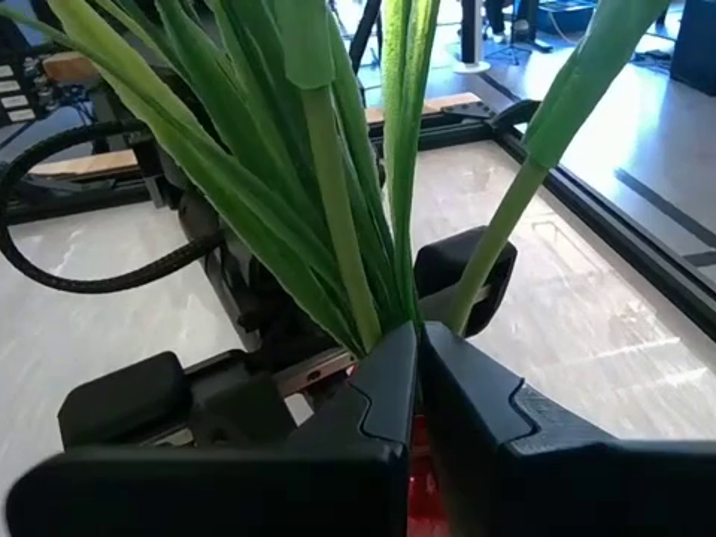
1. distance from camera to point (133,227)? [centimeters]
49.6 cm
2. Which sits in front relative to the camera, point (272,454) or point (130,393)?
Point (272,454)
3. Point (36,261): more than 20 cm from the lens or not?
Yes
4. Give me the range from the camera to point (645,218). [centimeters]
180.6 cm
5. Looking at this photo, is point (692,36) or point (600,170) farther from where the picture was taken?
Point (692,36)
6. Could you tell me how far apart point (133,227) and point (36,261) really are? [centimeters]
8.9 cm
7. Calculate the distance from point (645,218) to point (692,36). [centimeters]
176.3 cm
